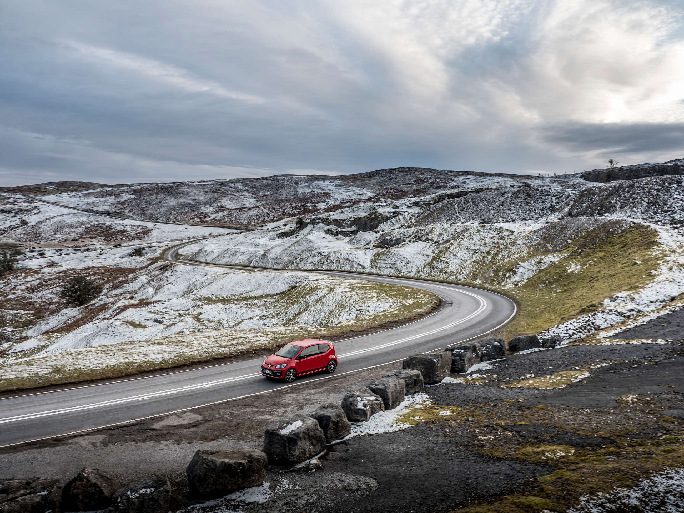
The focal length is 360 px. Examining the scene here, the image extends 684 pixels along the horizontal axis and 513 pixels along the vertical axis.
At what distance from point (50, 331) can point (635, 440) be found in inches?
2665

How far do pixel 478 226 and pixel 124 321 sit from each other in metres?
62.9

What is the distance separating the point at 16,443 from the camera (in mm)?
12828

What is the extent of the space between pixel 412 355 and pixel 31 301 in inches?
3123

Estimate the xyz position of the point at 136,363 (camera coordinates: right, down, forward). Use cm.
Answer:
(-1264, 657, 2225)

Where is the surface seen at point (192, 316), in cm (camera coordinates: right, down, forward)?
(-2059, 830, 4975)

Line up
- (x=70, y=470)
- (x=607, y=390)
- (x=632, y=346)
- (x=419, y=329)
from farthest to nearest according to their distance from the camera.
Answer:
(x=419, y=329)
(x=632, y=346)
(x=607, y=390)
(x=70, y=470)

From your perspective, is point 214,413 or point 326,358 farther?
point 326,358

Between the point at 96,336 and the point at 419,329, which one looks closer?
the point at 419,329

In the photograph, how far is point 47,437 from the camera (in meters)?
13.2

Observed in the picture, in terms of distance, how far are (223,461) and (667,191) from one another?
83449 mm

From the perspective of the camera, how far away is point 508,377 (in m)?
16.4

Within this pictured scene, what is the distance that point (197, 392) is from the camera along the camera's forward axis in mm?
17797

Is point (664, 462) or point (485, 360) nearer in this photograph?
point (664, 462)

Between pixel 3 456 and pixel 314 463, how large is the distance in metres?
10.5

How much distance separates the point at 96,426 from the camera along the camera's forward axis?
14.1 metres

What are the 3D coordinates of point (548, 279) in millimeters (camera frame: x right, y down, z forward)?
(25885, 2916, 45344)

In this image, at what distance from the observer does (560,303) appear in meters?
34.4

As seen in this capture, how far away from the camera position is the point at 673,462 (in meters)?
7.53

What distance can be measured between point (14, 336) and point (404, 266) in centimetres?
6146

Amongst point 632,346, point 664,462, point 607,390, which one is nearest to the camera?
point 664,462

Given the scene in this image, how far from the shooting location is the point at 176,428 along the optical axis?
44.4 feet

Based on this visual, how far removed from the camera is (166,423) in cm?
1412
